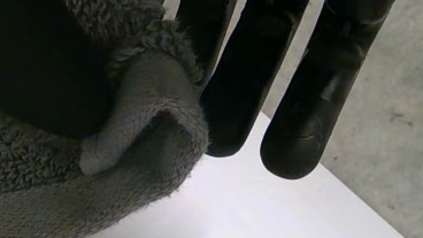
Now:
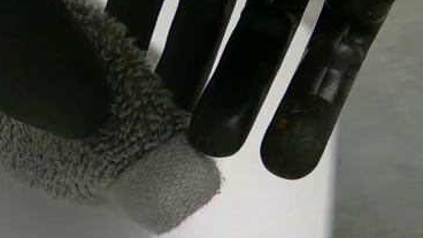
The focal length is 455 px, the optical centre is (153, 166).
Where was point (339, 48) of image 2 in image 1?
moved
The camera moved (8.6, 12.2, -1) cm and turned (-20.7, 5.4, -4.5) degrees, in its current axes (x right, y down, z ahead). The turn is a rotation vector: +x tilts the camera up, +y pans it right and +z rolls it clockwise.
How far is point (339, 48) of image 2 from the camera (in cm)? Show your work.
Same point in image 1: it moved, so can't triangulate
Estimated depth: about 12.2 cm
